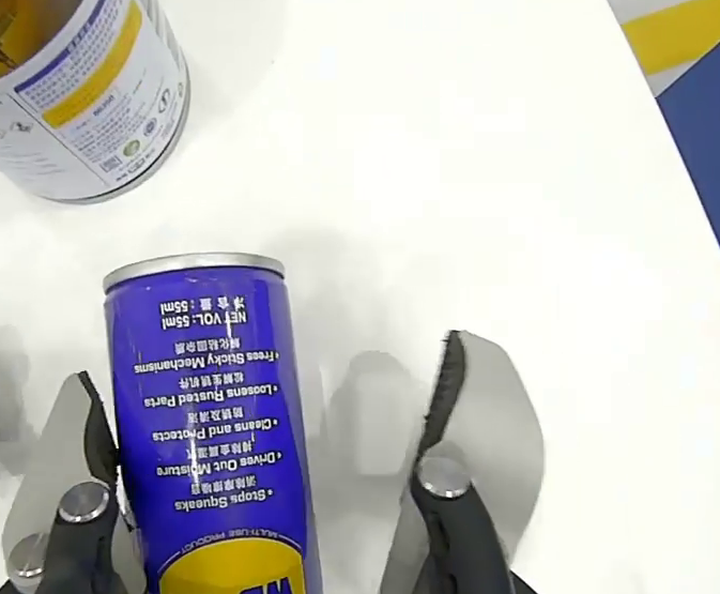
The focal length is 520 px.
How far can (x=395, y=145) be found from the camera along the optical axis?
15.5cm

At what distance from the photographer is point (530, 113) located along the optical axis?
159mm

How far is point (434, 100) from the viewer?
0.158 meters

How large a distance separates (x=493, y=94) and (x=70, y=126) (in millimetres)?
114

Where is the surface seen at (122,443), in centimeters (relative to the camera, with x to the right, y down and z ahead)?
(-5.1, 3.1, 10.0)

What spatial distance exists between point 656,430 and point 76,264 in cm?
17.4

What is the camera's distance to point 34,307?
14.4 centimetres

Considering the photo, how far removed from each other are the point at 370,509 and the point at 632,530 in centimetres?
7.4

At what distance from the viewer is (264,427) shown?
10.5 centimetres

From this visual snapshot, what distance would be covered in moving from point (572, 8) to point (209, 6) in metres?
0.109

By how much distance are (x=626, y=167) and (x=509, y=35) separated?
5.1cm

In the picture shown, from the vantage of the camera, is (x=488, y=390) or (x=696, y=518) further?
(x=696, y=518)

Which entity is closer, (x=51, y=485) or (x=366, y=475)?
(x=51, y=485)

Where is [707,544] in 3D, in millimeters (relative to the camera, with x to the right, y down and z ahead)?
(97, 69, 142)

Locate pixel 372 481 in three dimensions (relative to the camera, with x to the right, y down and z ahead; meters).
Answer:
(0.001, 0.052, 0.141)

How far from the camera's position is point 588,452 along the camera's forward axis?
5.70 inches

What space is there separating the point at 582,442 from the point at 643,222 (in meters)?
0.065

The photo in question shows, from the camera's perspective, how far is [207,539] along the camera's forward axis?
0.315 ft

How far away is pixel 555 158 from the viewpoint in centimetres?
15.7

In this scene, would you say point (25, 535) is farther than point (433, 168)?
No

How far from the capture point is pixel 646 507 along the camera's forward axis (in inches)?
5.64
